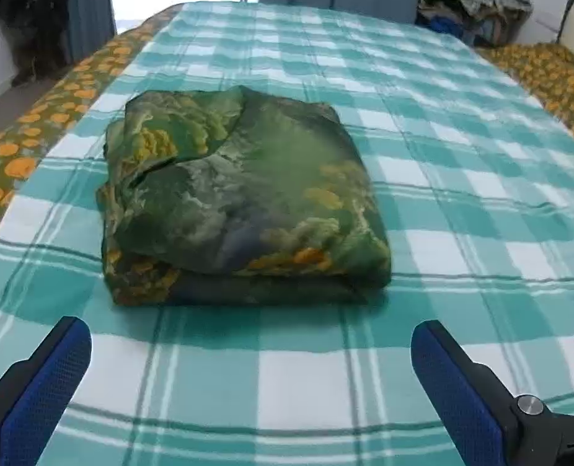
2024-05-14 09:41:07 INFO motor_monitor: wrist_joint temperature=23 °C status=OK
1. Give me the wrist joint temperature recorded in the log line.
The log line gives the wrist joint temperature as 23 °C.
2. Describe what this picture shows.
A folded, dark green patterned cloth item lies on a teal-and-white checked cover, with two dark gripper fingers reaching in from the bottom corners.
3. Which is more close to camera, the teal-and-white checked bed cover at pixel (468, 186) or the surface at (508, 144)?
The teal-and-white checked bed cover at pixel (468, 186)
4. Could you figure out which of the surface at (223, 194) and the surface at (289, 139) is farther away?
The surface at (289, 139)
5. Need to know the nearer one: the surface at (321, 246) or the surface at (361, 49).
The surface at (321, 246)
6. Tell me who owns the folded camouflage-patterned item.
I can't tell from the photo who owns it.
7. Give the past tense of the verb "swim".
Swam
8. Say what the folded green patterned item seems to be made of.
Soft fabric
